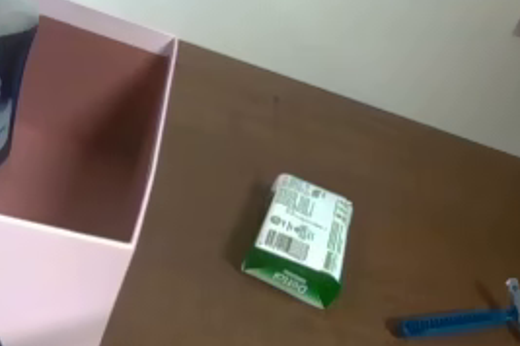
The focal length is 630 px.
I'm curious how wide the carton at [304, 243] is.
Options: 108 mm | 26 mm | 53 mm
53 mm
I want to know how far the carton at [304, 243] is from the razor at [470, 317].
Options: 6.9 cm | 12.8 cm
12.8 cm
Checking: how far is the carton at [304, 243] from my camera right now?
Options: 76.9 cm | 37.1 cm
37.1 cm
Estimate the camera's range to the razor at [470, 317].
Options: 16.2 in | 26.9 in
16.2 in
